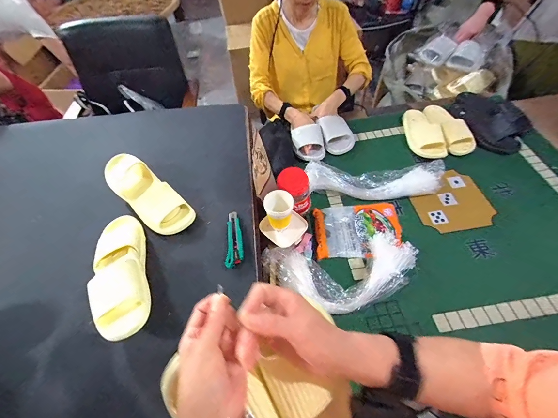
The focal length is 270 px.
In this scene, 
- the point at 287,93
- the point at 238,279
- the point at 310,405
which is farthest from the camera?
the point at 287,93

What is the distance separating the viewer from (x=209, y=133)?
89.4cm

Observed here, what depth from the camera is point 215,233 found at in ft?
2.225

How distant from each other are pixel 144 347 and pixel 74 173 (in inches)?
30.82

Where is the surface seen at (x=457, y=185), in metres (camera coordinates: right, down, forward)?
(0.557, -0.073, 0.848)

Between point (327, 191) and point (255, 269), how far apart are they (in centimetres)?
36.9

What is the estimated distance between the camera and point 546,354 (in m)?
0.271

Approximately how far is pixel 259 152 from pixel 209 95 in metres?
1.895

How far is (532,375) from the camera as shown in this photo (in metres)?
0.268

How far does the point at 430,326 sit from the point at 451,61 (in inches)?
41.34

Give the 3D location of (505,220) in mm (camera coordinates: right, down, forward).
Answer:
(648, 33, 779)

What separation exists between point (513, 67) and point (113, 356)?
1576 millimetres

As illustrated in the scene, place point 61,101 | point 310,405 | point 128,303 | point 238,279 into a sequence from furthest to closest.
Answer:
point 61,101
point 238,279
point 128,303
point 310,405

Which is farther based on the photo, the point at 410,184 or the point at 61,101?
the point at 61,101

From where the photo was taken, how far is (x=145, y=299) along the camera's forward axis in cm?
53.6

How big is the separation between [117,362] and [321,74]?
45.18 inches

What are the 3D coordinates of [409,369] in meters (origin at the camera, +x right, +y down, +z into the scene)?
(0.134, 0.165, 0.280)

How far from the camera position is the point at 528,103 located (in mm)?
1053

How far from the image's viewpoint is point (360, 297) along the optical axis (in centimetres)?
61.9

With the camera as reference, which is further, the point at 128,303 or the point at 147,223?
the point at 147,223

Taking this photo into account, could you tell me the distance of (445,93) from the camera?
1.171 meters

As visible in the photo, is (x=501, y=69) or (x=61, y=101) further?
(x=61, y=101)

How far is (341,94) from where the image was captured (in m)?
1.050
